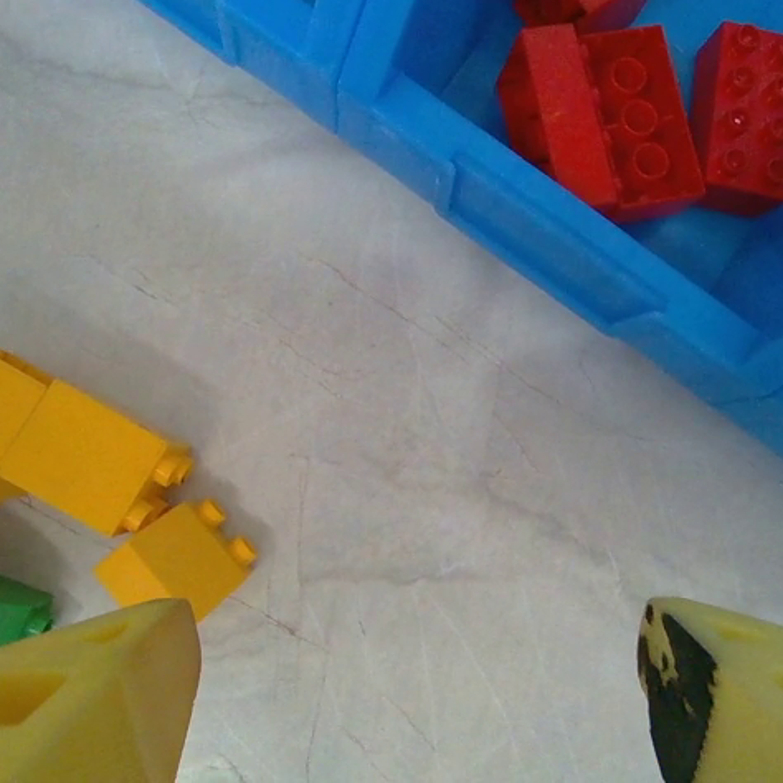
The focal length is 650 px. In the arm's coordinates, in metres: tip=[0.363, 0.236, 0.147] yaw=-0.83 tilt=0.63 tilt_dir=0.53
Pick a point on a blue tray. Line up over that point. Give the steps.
Blue tray: at (549, 238)
Going straight down, the gripper lands at: (361, 551)
Gap right in the picture ≈ 0.052 m
Gap up in the picture ≈ 0.092 m
Picture right, in the arm's axes = (cos(yaw), sin(yaw)) = (cos(-0.83), sin(-0.83)) = (0.675, -0.738)
Picture up, in the arm's axes = (-sin(yaw), cos(yaw)) = (0.738, 0.675)
Move = gap right · picture right + gap up · picture up = 0.052 · (0.675, -0.738) + 0.092 · (0.738, 0.675) = (0.103, 0.024) m
Goal = tip + move = (0.363, 0.236) + (0.103, 0.024) = (0.466, 0.260) m
Length of the move = √(0.103² + 0.024²) = 0.106 m
Lined up before moving (within 0.02 m)? 0.106 ≥ 0.02, so no
